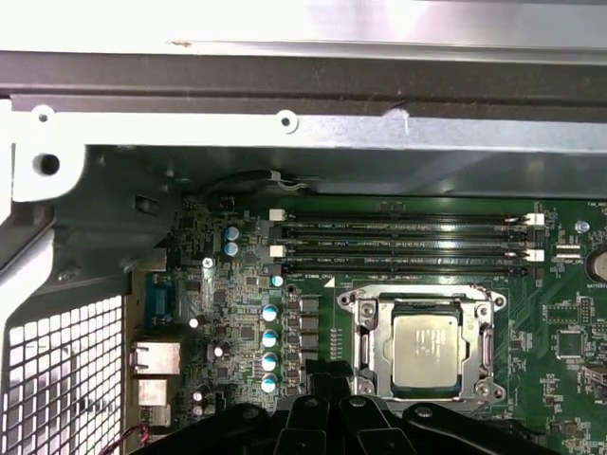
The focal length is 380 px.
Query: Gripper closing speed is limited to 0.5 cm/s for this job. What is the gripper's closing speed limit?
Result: 0.5 cm/s
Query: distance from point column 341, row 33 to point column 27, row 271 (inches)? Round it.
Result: Around 9 inches.
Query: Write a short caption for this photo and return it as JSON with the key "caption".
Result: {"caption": "A gripper over a green circuit board inside an open metal computer case"}
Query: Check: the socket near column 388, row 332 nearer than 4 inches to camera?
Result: No.
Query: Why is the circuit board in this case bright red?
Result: The circuit board is actually green, not red.
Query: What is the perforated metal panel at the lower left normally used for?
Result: It lets air flow through the computer case to help keep the parts cool.
